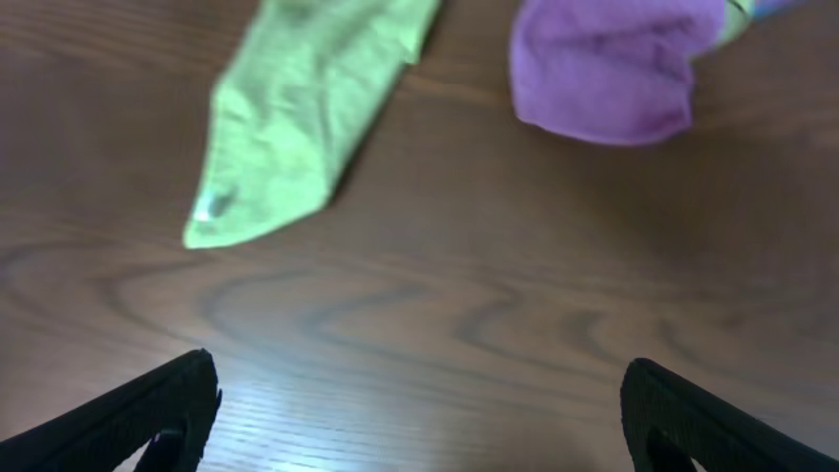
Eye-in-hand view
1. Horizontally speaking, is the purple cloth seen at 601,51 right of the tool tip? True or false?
true
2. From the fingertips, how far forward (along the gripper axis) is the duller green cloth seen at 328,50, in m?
about 0.336 m
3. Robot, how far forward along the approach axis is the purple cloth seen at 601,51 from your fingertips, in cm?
about 33.4 cm
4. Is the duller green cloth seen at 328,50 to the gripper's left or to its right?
left
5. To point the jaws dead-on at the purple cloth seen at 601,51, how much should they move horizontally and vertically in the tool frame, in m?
0.161 m right / 0.063 m up
